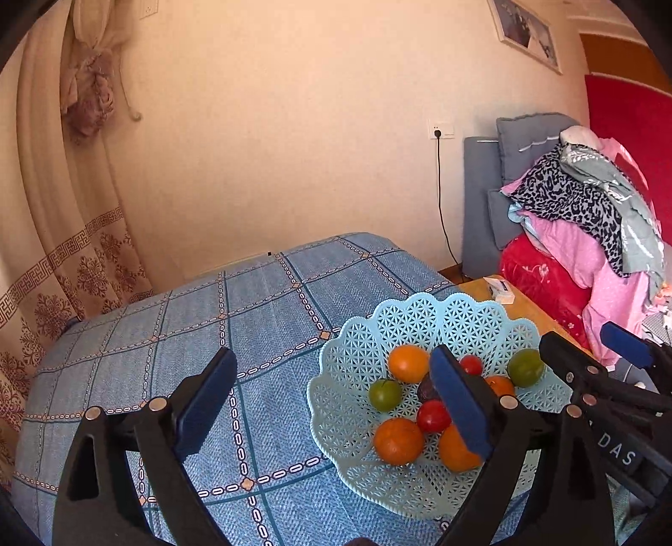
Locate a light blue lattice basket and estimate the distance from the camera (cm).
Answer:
(348, 336), 23.7 cm

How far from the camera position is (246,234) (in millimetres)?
1062

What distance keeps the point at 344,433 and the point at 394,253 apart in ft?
1.084

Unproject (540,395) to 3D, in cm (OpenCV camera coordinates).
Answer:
(17.3, 10.2, 15.1)

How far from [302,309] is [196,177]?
0.858 m

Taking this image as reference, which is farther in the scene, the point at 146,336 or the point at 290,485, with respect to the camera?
the point at 146,336

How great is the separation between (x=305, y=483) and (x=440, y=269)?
153.2 centimetres

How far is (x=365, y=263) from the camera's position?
1.373ft

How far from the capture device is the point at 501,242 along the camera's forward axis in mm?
1197

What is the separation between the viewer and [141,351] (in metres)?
0.305

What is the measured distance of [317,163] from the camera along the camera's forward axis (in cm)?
102.8

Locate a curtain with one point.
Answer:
(60, 251)

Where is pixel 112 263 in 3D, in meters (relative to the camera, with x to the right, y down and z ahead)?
(-0.918, -0.045, 0.781)

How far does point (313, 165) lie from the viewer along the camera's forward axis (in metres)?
1.027

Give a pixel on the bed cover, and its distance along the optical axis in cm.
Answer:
(166,336), 33.4 cm

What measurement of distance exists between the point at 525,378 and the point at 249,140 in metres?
1.079

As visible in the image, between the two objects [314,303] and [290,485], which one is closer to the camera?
[290,485]

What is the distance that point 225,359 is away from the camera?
9.1 centimetres

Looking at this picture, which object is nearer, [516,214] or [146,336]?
[146,336]

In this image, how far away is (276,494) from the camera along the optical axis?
0.152 metres
